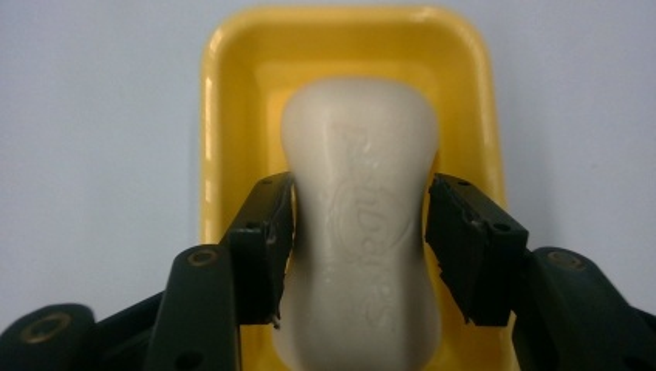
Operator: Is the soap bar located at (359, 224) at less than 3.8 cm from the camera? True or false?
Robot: False.
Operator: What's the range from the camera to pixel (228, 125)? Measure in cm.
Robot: About 10.9 cm.
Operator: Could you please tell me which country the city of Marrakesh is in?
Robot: Morocco
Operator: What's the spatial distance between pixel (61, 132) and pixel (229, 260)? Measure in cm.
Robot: About 11.8 cm.
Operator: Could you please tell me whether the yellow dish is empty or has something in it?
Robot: The yellow dish has something in it.
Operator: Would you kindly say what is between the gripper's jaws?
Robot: A pale bar of soap
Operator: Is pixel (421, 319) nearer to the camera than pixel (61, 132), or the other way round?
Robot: Pixel (421, 319).
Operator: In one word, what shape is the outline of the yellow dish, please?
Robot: Rectangular
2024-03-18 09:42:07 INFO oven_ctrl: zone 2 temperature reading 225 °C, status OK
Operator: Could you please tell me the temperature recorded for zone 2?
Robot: 225 °C
